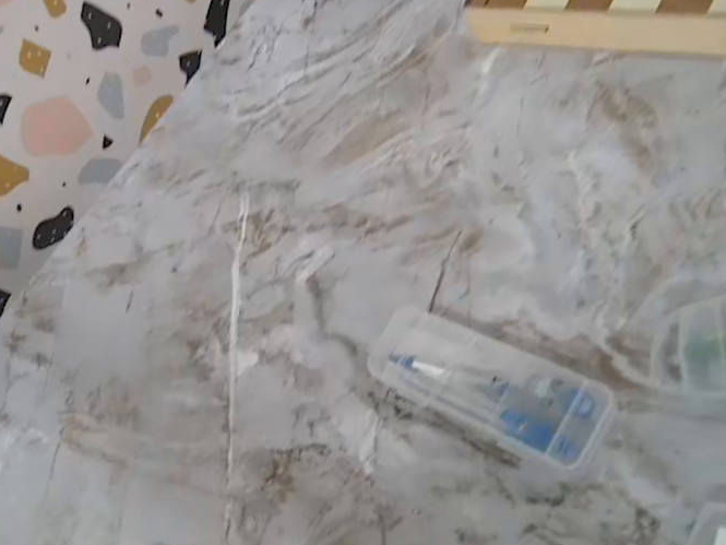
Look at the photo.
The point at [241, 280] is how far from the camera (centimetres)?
49.5
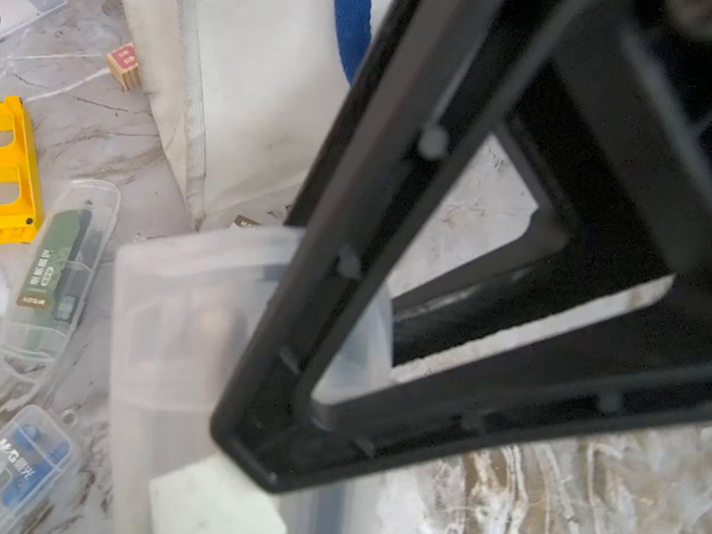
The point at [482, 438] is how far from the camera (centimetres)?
6.8
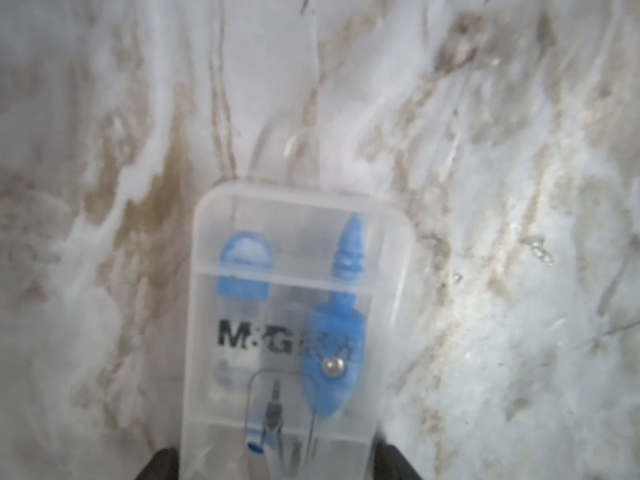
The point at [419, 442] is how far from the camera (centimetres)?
9.2
